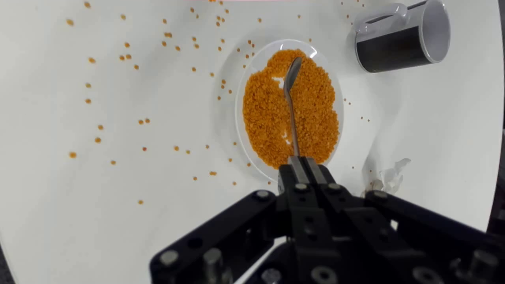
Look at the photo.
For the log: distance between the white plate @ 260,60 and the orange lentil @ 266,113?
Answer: approx. 63 mm
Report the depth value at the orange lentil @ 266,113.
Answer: approx. 336 mm
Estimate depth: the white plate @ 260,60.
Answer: approx. 324 mm
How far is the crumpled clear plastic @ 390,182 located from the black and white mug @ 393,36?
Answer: approx. 237 mm
